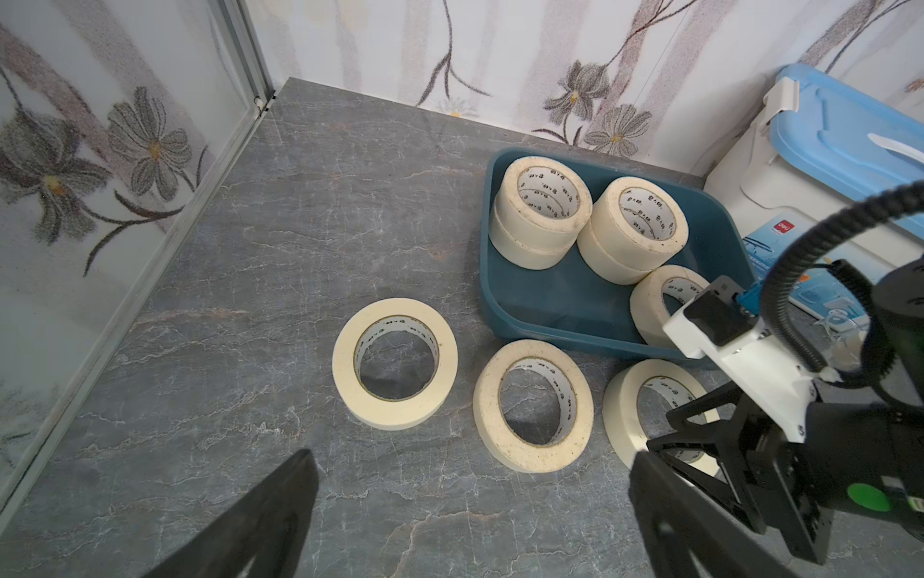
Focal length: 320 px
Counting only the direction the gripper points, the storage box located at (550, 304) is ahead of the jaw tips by 11.4 in.
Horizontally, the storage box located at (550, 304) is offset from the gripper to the right.
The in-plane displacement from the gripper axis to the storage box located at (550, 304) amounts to 4.0 in to the right and 4.5 in down.
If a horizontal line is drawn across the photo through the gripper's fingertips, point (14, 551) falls below it.
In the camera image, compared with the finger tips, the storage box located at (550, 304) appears higher.
